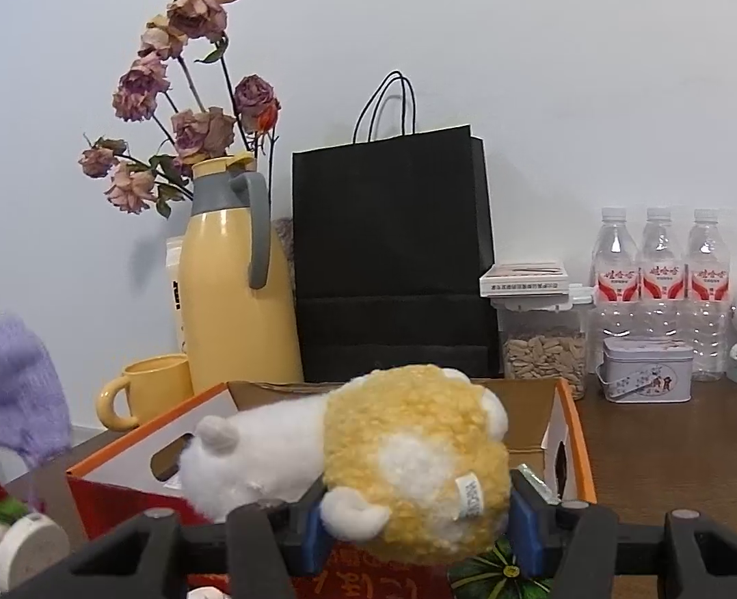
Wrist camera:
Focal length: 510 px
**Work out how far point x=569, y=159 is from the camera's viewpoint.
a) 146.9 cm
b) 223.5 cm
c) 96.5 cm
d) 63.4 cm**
d)

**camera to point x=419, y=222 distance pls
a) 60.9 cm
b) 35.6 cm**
a)

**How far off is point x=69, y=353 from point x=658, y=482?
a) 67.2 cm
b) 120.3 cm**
b)

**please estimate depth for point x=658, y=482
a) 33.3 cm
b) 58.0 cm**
a)

